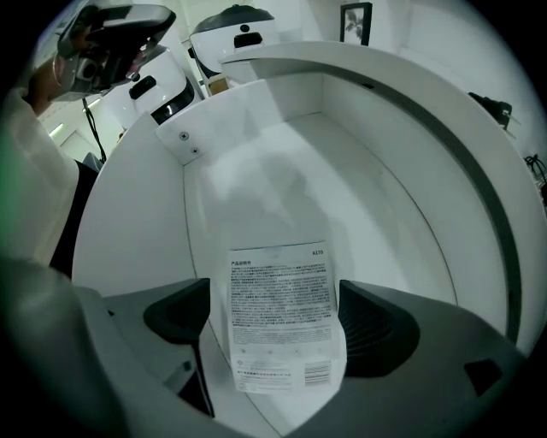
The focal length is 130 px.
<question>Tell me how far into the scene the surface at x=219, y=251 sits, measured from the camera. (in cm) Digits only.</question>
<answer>13.0</answer>
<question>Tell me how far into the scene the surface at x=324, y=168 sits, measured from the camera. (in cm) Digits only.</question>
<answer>14.6</answer>
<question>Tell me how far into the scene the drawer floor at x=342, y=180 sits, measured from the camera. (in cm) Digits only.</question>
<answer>13.7</answer>
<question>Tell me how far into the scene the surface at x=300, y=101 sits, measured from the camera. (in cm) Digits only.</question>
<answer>17.1</answer>
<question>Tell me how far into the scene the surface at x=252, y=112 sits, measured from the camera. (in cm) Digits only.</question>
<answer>16.5</answer>
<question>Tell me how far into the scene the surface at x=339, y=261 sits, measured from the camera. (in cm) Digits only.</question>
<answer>10.8</answer>
